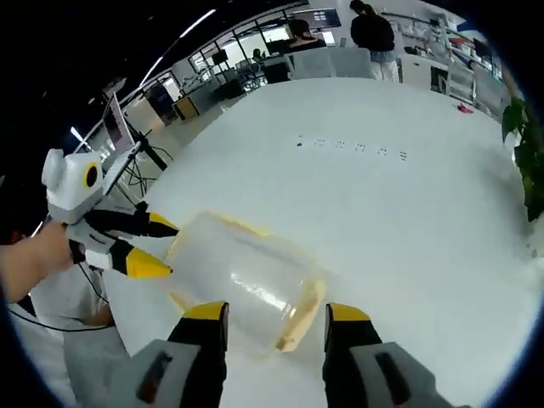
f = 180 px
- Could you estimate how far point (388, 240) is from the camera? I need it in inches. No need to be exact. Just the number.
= 7
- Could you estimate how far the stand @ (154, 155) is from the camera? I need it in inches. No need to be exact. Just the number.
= 27
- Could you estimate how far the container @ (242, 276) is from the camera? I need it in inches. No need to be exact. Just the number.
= 9
